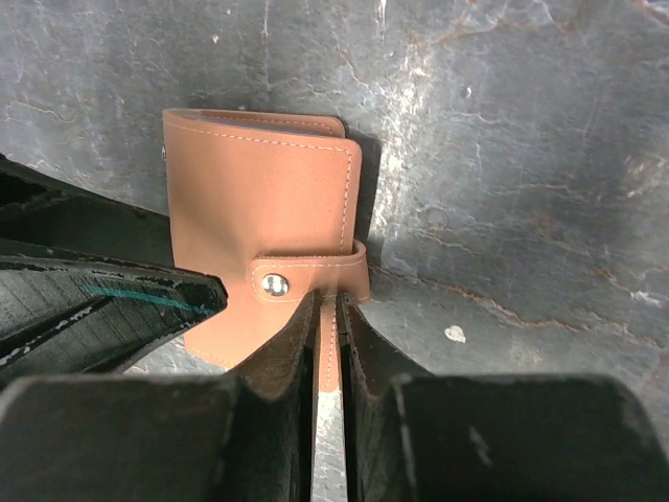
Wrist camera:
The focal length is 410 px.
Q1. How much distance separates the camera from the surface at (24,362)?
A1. 11.7 cm

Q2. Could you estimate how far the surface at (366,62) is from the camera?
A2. 12.5 cm

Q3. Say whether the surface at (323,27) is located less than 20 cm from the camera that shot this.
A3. Yes

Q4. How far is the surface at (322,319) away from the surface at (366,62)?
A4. 8.6 cm

